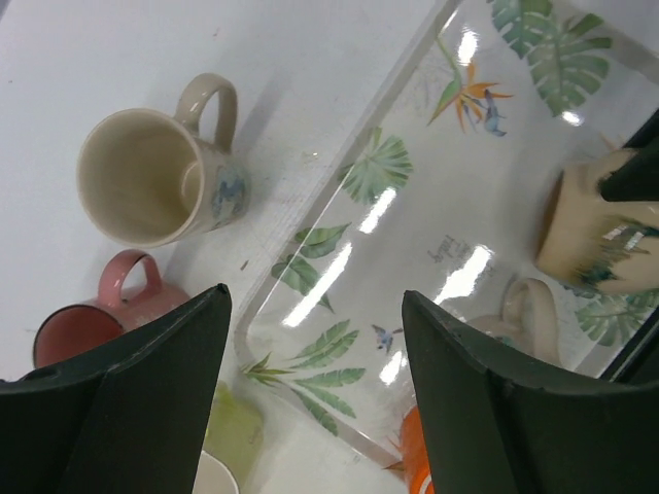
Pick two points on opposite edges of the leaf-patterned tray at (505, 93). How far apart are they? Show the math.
Actual size ≈ 45.7 cm
Edges: (357, 448), (622, 35)
Size in pixels = √((622 - 357)² + (448 - 35)²) = 491 px
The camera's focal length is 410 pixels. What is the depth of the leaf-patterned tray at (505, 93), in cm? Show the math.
Depth = focal length · actual size / size in pixels = 410 · 45.7 / 491 = 38.2 cm
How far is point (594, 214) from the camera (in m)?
0.274
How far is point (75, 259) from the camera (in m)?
0.431
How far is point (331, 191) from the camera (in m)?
0.391
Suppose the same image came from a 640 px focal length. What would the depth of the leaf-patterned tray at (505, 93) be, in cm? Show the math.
Depth = focal length · actual size / size in pixels = 640 · 45.7 / 491 = 59.6 cm
